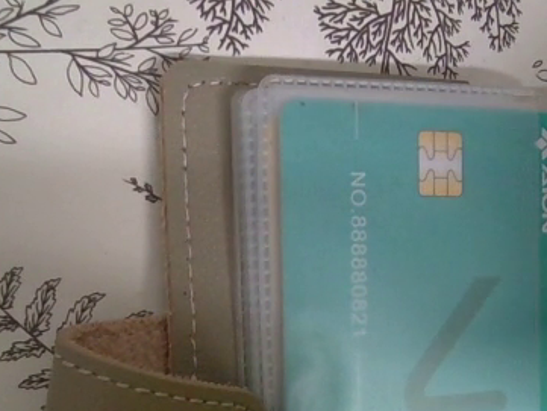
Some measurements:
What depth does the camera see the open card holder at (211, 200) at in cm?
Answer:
Depth: 9.7 cm.
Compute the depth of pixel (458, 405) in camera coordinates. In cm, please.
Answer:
Somewhere near 9.7 cm.
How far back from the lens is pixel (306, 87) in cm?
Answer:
I'd estimate 9.6 cm.
